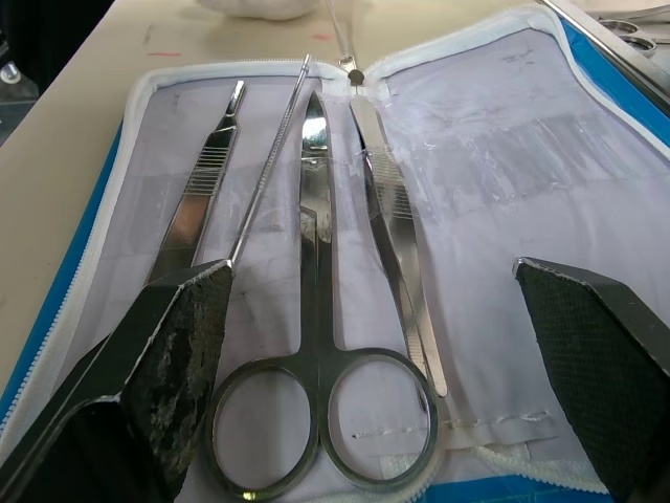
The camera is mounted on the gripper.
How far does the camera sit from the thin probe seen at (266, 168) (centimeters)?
approx. 12.5 cm

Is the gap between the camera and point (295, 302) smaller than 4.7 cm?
no

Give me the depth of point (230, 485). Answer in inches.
approx. 2.8 in

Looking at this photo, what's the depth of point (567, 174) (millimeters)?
approx. 113 mm

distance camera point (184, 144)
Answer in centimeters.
approx. 13.4 cm

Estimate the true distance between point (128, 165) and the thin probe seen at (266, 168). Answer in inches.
approx. 1.7 in

